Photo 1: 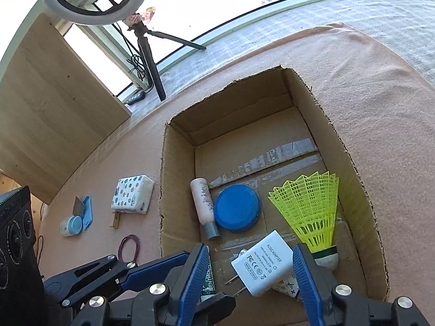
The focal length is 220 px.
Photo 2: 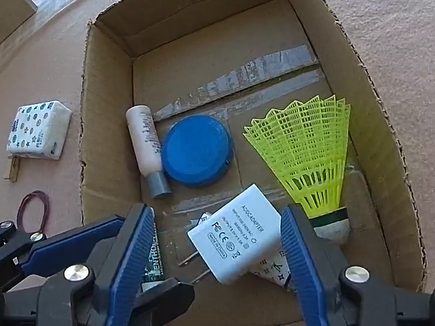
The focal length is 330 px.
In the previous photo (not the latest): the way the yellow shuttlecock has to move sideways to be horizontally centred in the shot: left.
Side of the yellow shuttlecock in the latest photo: right.
